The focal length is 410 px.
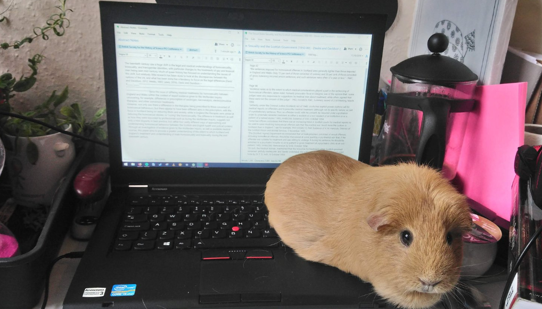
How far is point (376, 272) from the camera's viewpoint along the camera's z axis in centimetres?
46

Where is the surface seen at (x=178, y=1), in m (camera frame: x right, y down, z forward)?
(-0.17, -0.28, 0.76)

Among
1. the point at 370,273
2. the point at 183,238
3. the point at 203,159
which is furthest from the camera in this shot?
the point at 203,159

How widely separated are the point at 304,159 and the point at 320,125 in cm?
13

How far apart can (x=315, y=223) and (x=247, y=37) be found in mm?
310

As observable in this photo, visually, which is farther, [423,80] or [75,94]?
[75,94]

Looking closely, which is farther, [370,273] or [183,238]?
[183,238]

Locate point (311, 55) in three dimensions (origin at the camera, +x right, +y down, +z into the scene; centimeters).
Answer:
(6, -16, 65)

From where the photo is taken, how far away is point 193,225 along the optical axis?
1.97ft

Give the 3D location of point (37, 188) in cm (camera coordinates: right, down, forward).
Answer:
(-39, 6, 67)

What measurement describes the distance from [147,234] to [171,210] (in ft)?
0.21

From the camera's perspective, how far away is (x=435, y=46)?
61 cm

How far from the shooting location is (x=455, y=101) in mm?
628

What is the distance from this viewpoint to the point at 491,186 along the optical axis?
63 cm

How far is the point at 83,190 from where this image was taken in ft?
2.07

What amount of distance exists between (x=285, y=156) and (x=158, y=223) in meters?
0.24

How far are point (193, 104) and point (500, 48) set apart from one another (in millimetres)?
492

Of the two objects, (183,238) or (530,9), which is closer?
(183,238)

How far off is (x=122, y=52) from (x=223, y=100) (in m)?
0.17

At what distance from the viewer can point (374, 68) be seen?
2.18 ft

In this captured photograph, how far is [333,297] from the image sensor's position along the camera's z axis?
1.58ft

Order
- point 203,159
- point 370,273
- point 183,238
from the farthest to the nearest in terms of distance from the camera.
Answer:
point 203,159, point 183,238, point 370,273

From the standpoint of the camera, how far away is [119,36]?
621 millimetres
